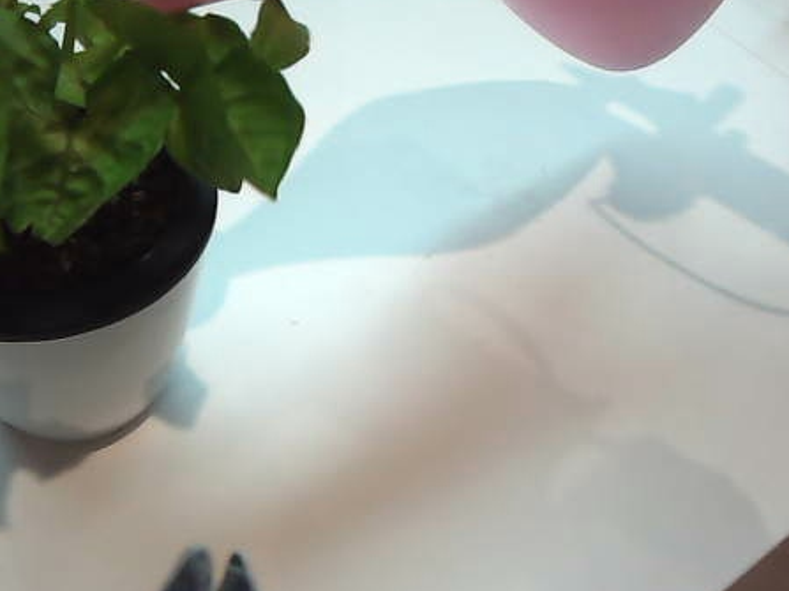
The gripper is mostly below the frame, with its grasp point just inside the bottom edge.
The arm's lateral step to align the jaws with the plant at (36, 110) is 0.064 m left.
